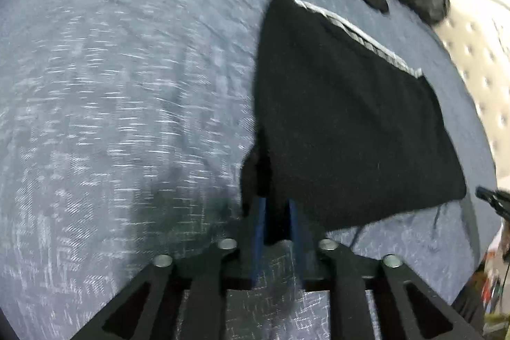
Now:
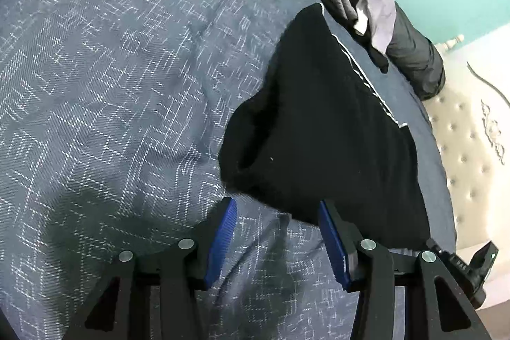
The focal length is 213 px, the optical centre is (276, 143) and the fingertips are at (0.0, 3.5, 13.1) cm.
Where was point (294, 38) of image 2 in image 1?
[273, 40]
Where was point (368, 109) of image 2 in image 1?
[377, 74]
